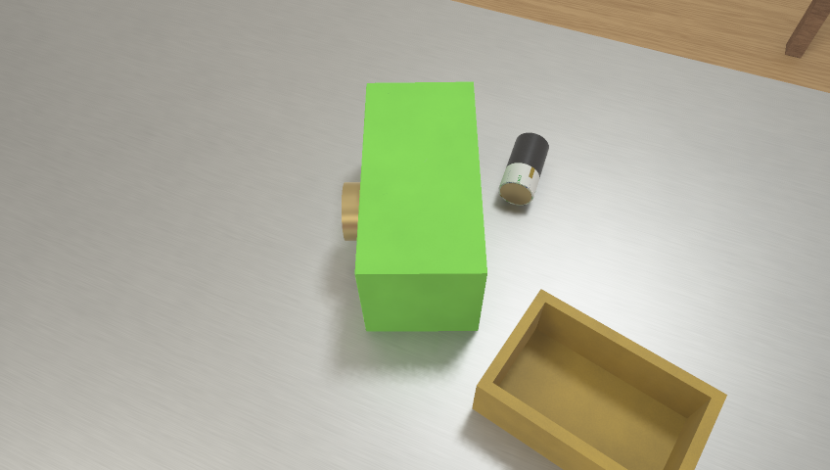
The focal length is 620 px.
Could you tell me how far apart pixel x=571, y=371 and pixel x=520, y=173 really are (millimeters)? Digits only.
142
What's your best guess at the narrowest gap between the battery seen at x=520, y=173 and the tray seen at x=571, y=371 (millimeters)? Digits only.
89
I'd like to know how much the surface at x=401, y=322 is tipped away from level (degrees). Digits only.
90
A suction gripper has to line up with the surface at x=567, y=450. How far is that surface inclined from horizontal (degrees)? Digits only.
89
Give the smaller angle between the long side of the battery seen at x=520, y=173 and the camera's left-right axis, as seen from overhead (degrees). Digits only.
70
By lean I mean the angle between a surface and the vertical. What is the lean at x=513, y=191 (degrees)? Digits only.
0
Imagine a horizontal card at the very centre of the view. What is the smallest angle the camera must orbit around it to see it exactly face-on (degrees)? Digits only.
33
